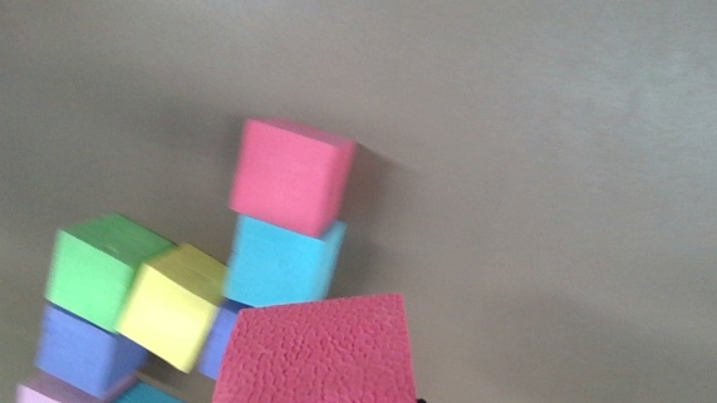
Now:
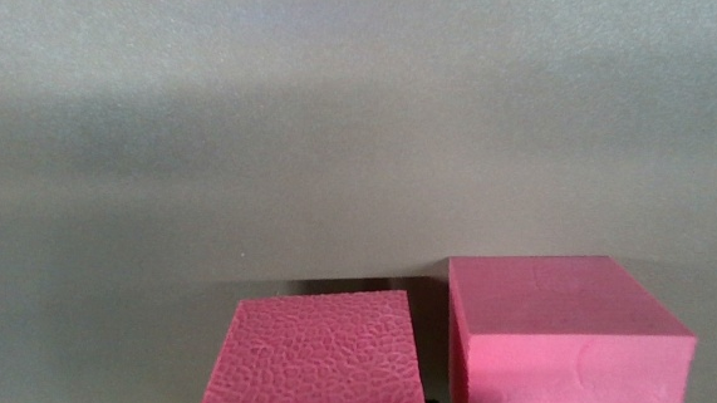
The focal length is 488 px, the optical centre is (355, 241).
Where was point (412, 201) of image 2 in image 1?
[266, 79]
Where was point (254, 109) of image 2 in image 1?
[203, 5]
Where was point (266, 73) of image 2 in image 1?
out of view
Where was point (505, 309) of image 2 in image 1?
[274, 125]
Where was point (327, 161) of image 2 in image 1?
[230, 44]
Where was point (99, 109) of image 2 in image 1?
out of view
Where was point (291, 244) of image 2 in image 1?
[201, 83]
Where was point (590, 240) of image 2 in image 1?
[346, 127]
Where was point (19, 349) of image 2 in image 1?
[36, 101]
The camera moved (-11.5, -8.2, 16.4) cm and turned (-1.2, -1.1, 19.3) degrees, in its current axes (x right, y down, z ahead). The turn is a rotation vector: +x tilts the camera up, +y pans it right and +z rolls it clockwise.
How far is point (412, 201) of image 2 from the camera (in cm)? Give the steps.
Same point in image 1: (266, 79)
Lens distortion: small
Corrected for the turn = (266, 79) rotated by (1.2, 1.1, -19.3) degrees = (225, 106)
Parallax in x = 225 - 412 = -187 px
Pixels from centre = 225 - 355 = -130 px
Depth = (focal length * move right - pixels from centre * move ahead) / parallax = (488 * (-11.5) - (-130) * 16.4) / (-187) = (-5612 - (-2132)) / (-187) = -3480 / (-187) = 18.6 cm
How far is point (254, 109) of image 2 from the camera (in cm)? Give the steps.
Same point in image 1: (203, 5)
Lens distortion: small
Corrected for the turn = (203, 5) rotated by (1.2, 1.1, -19.3) degrees = (141, 57)
Parallax in x = 141 - 254 = -113 px
Pixels from centre = 141 - 355 = -214 px
Depth = (focal length * move right - pixels from centre * move ahead) / parallax = (488 * (-11.5) - (-214) * 16.4) / (-113) = (-5612 - (-3509.6)) / (-113) = -2102.4 / (-113) = 18.6 cm
